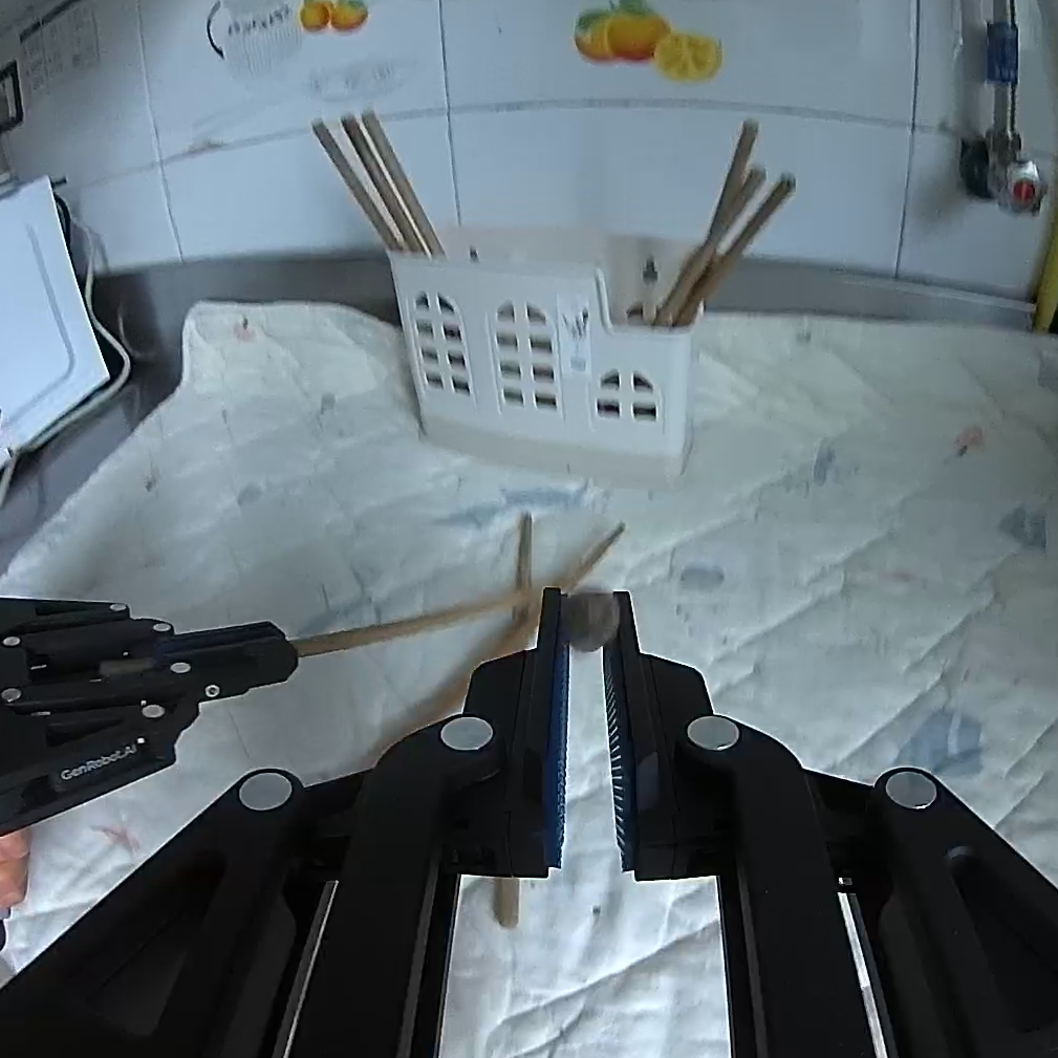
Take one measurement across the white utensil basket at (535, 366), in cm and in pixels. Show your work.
True size ~ 15.6 cm
Edge pixels: (536, 467), (542, 230)
Size in pixels = sqrt((542 - 536)**2 + (467 - 230)**2) = 237 px
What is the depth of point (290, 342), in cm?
52.8
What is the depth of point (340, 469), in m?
0.432
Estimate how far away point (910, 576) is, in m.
0.324
